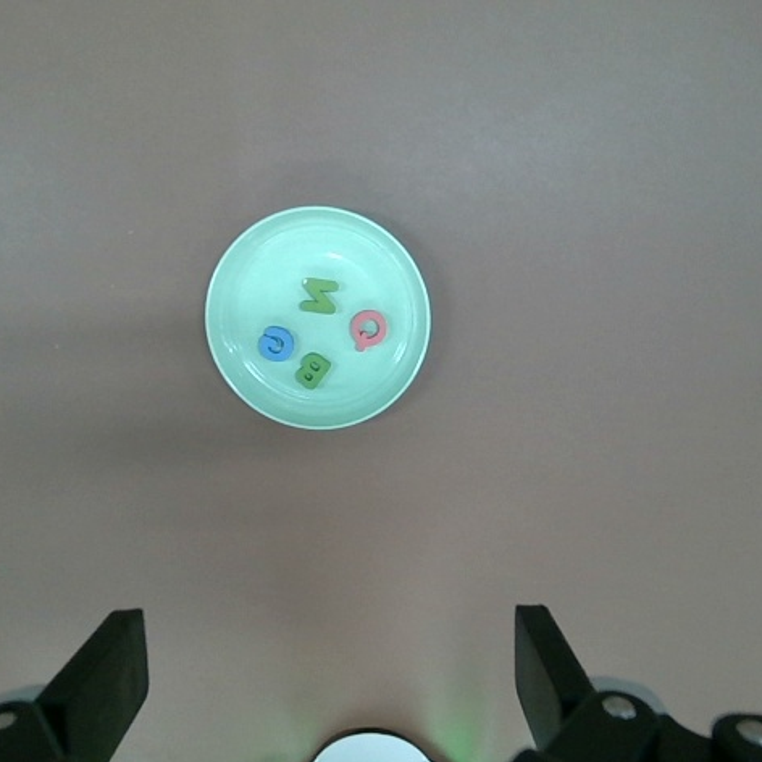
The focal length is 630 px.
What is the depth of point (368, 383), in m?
0.585
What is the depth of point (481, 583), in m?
0.643
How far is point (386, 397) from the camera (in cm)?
57.3
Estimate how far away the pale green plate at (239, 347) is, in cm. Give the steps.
Physical size ≈ 19.8 cm
Opposite edges: (205, 318), (430, 318)
Size in the image = 430 − 205 = 225 px
Depth = focal length × physical size / size in the image = 630 × 19.8 / 225 = 55.4 cm
